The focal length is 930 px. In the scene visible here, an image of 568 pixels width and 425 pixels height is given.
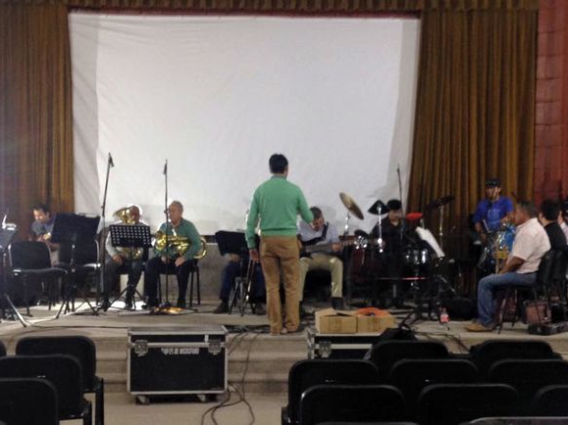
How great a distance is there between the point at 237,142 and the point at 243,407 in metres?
5.12

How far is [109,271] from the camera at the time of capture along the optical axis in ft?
35.2

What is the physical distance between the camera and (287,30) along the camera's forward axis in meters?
11.7

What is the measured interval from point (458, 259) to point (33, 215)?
208 inches

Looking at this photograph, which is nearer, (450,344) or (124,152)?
(450,344)

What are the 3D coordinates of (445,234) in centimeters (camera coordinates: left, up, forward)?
(-203, -28, 1163)

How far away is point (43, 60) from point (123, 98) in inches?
43.1

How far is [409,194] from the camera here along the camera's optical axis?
38.5 feet

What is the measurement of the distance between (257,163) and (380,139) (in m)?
1.58

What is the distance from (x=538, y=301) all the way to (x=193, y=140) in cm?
494

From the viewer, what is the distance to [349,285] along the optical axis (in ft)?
33.8

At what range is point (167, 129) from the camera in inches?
459

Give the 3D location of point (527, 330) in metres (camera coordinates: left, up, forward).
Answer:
(-2.31, -1.12, 8.82)

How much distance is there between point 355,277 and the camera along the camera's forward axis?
11038 mm

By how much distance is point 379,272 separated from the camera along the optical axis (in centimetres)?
1063

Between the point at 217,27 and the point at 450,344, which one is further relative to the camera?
the point at 217,27

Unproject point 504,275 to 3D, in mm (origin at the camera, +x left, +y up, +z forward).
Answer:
(-2027, -581, 8520)

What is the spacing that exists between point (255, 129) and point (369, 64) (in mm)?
1658

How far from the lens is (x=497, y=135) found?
11.7 m

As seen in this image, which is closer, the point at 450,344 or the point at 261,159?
the point at 450,344

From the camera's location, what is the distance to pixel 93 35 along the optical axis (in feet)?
38.4
